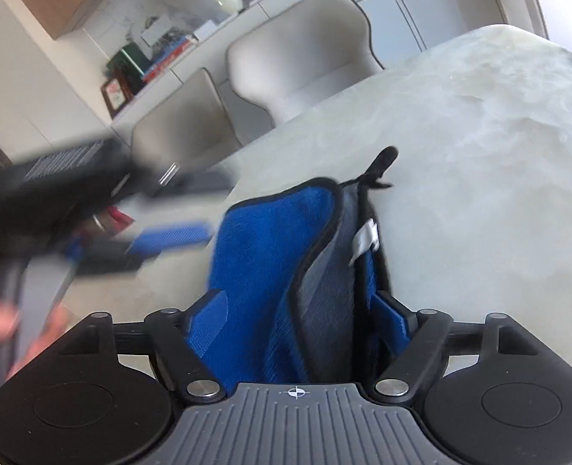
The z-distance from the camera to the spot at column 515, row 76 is 214 mm.
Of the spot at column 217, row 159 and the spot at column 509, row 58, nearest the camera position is the spot at column 509, row 58.
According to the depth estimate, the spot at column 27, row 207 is 108 mm from the camera.
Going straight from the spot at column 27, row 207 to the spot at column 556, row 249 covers 257 mm.
